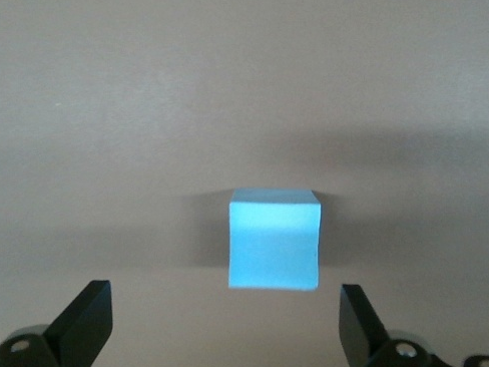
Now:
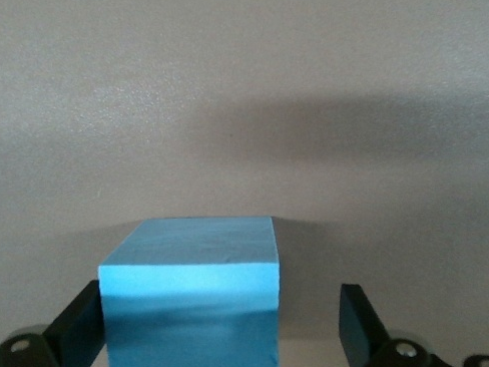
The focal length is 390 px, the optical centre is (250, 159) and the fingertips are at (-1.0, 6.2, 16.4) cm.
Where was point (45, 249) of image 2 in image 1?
[172, 203]
